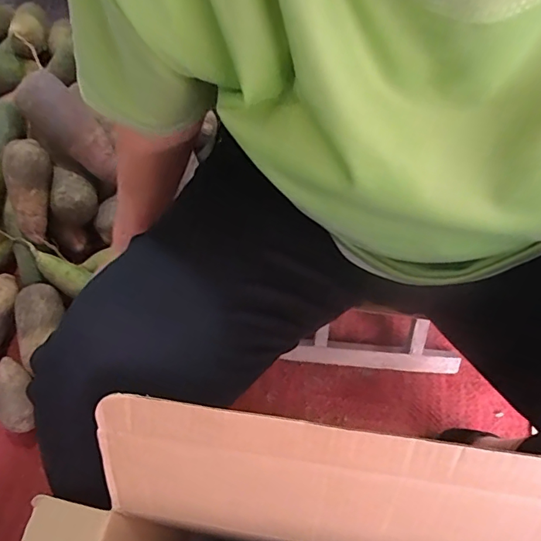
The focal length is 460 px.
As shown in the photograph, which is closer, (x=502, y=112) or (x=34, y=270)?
(x=502, y=112)

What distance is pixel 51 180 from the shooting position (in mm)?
756

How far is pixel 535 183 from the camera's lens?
26.2 centimetres

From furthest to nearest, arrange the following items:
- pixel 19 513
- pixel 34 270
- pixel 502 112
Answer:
pixel 34 270, pixel 19 513, pixel 502 112

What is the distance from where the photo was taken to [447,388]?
0.679m

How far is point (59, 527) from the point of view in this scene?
27.1 centimetres

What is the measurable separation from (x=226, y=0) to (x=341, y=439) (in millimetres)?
207

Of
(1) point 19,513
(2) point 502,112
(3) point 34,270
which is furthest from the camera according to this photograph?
(3) point 34,270

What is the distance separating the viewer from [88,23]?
334 mm

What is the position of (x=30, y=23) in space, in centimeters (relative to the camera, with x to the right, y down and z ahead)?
(-41.1, -39.6, 87.9)

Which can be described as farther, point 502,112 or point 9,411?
point 9,411

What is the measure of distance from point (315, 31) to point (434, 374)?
23.01 inches

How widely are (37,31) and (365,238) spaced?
80.5cm

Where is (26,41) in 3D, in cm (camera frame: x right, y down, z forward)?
(-38.4, -33.6, 80.1)

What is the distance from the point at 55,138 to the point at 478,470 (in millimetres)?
734

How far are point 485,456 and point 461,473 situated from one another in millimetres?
14

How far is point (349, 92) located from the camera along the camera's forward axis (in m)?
0.239

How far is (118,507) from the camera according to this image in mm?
252

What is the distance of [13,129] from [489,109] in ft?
2.352

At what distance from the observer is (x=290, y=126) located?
0.286m

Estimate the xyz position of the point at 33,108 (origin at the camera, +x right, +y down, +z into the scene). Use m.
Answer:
(-0.337, -0.213, 0.704)

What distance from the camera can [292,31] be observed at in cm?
22.5
